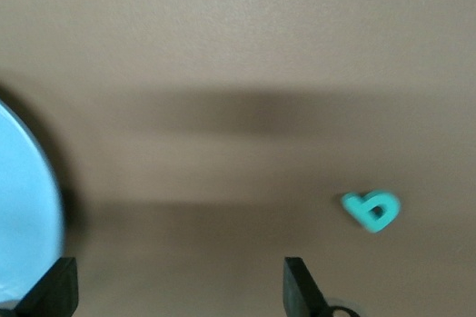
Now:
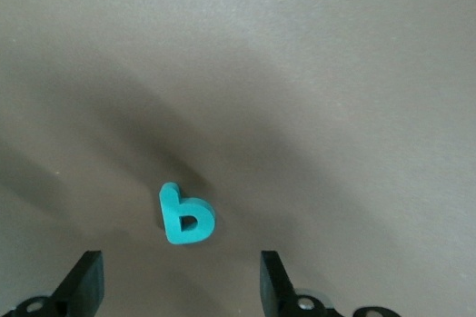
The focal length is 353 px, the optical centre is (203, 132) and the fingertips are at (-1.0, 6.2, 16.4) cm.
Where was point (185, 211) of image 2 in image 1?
[371, 205]
